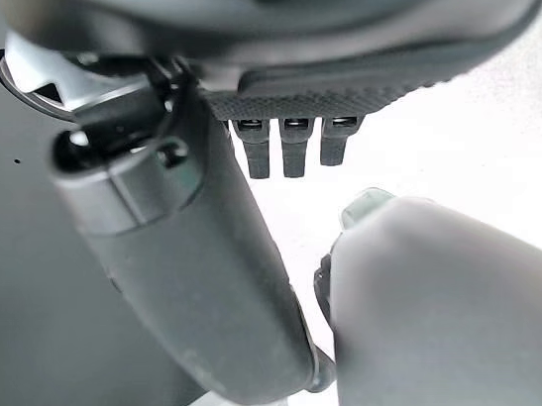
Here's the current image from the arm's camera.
Operator: Let me know the depth of the spot at pixel [446, 363]. Roughly is fine.
Robot: 99 millimetres from the camera.
Operator: 50 millimetres: is the spot at pixel [282, 103] farther than that from the camera? Answer yes or no.
Robot: yes
Operator: the spot at pixel [141, 140] further than 32 millimetres from cam
Answer yes or no.
Robot: yes
Operator: Camera-to-spot at pixel [202, 240] range? Roughly is fine.
Robot: Somewhere near 57 millimetres.
Operator: Work out how far the spot at pixel [259, 387] is from the camera's viewpoint. Roughly is fine.
Robot: About 79 millimetres.
Operator: Which is closer to where the photo was taken from, the spot at pixel [277, 264] or the spot at pixel [391, 261]?
Robot: The spot at pixel [277, 264] is the nearer one.
Operator: Estimate the real-world distance between the spot at pixel [282, 103] and the spot at pixel [391, 261]. Roughly is fine.
Robot: Around 102 millimetres.
